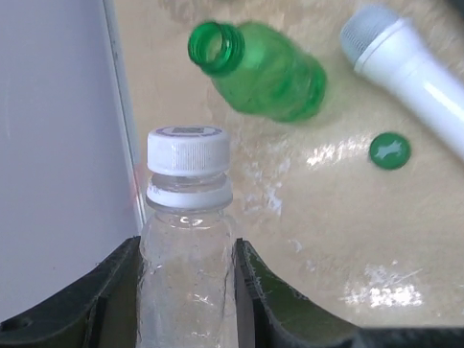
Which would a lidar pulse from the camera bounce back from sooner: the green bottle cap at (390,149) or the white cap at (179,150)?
The white cap

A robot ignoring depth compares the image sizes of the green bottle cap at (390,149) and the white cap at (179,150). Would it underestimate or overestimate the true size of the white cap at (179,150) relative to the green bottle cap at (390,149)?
Overestimate

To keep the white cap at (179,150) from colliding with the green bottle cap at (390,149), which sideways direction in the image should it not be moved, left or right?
Right

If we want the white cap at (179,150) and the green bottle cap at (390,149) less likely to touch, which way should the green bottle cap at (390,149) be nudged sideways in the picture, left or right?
Right

